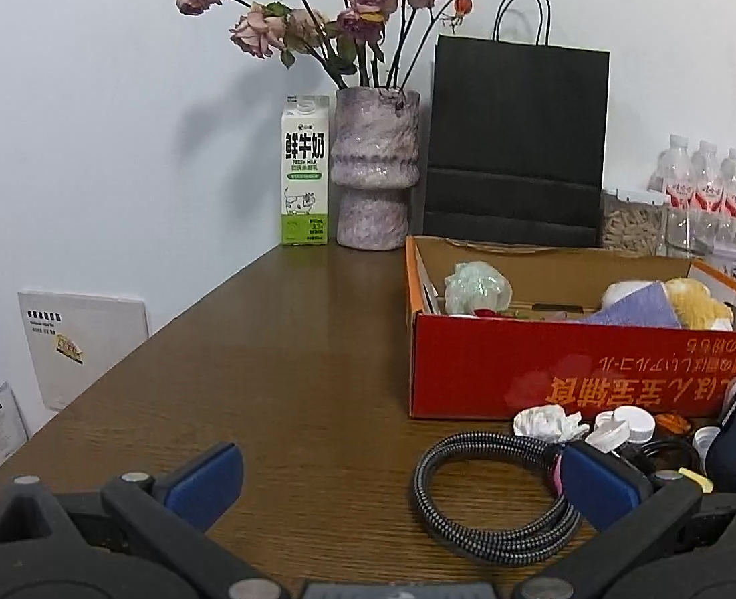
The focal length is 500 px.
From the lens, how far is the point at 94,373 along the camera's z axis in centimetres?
107.6

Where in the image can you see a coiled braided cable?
(494, 498)

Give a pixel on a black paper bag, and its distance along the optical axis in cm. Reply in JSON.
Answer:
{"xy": [517, 143], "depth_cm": 67.1}

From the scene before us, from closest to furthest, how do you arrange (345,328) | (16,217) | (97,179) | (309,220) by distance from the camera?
1. (345,328)
2. (309,220)
3. (97,179)
4. (16,217)

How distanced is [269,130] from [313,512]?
0.743 meters

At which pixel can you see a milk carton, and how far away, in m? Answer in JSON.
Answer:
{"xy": [305, 173], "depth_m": 0.751}

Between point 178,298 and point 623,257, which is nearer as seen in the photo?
point 623,257

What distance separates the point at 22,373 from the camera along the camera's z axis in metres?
1.149

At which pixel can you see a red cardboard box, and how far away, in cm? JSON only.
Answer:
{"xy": [547, 364], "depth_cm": 29.2}

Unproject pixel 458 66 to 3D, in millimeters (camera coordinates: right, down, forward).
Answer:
(125, -337, 658)

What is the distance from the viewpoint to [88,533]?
8.2 cm

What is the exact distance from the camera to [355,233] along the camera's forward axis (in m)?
0.758

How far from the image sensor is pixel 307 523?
8.99 inches

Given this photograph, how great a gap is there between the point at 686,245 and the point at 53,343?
4.472 ft

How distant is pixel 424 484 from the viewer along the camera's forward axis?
0.762 feet

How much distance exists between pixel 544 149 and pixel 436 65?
197 millimetres

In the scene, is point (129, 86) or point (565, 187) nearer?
point (565, 187)

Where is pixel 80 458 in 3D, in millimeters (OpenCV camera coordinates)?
(-181, 95, 263)

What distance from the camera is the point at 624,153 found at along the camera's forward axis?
2.419 ft

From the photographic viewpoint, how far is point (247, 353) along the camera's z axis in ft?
1.347

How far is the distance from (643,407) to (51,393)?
1.348 meters
